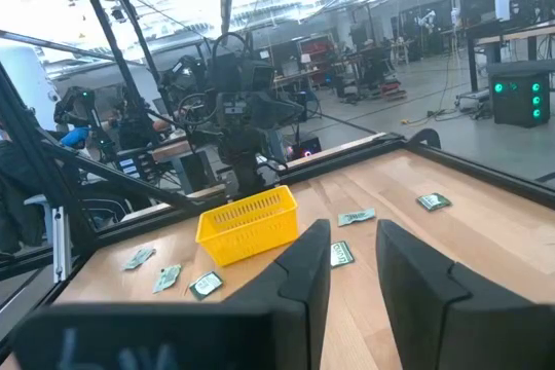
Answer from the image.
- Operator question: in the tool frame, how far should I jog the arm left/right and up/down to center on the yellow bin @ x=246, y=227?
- 123 mm left and 170 mm down
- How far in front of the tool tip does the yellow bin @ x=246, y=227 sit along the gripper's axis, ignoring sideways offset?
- 328 mm
